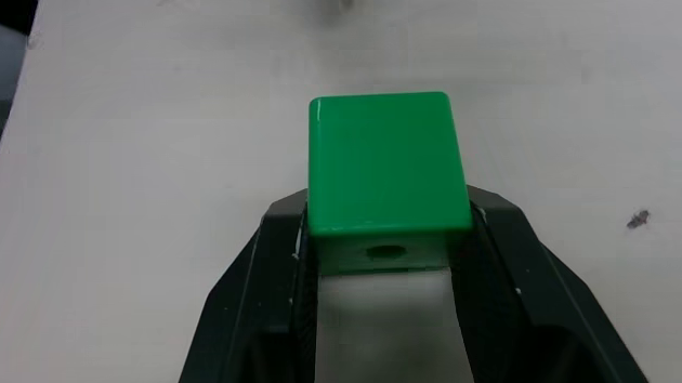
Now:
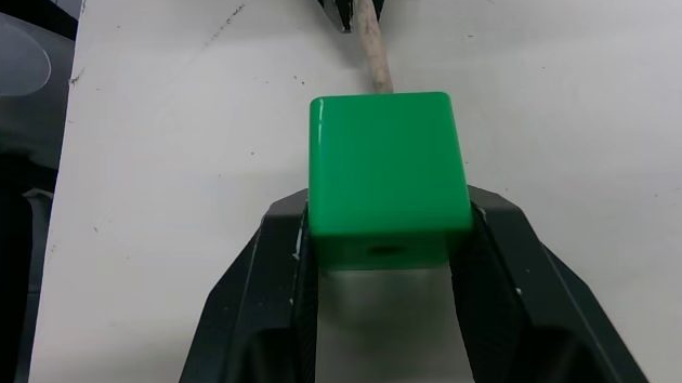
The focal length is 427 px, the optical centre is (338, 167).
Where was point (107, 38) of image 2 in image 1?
[66, 6]
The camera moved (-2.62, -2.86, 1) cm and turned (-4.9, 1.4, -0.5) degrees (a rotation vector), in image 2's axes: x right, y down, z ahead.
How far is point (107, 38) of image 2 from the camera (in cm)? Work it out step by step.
Match in image 1: (66, 6)
Lens distortion: small
Without the rotation = (66, 6) rotated by (4.9, -1.4, 0.5) degrees = (42, -43)
Shift in y = -43 − 38 = -81 px
Pixels from centre = -43 − 167 = -210 px
Depth = (focal length × move down − pixels from centre × move ahead) ÷ shift = (427 × (-2.86) − (-210) × 1) ÷ (-81) = (-1221.22 − (-210)) ÷ (-81) = -1011.22 ÷ (-81) = 12.5 cm
